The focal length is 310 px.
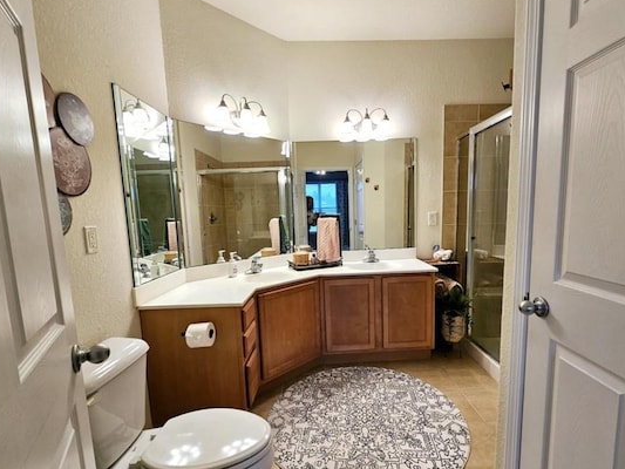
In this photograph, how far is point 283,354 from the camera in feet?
6.81

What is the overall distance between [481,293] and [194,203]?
7.75 ft

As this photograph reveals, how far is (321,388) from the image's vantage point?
6.96 ft

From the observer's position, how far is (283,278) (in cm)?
218

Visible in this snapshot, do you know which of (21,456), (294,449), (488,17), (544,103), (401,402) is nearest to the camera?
(21,456)

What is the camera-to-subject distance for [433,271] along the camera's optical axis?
230 centimetres

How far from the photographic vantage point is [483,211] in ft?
8.10

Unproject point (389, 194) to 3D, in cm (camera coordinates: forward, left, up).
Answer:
(275, -69, 35)

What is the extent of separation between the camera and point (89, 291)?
1.29m

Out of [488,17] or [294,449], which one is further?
[488,17]

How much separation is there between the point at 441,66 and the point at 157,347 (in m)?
2.93

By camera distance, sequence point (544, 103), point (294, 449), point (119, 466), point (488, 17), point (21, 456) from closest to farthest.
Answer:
point (21, 456), point (544, 103), point (119, 466), point (294, 449), point (488, 17)

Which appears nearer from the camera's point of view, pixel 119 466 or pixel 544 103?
pixel 544 103

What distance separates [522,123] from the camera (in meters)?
0.99

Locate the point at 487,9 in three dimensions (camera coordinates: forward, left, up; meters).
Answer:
(2.21, -1.24, 1.59)

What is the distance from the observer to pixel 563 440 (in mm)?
837

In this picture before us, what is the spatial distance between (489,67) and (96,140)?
290 cm

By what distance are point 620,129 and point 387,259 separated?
2151 millimetres

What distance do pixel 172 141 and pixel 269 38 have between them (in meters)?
1.18

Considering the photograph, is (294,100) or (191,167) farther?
(294,100)

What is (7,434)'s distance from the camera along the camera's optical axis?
44 cm

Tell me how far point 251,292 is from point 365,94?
1916 mm

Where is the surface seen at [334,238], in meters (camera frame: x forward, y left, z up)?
(2.59, -0.19, -0.04)
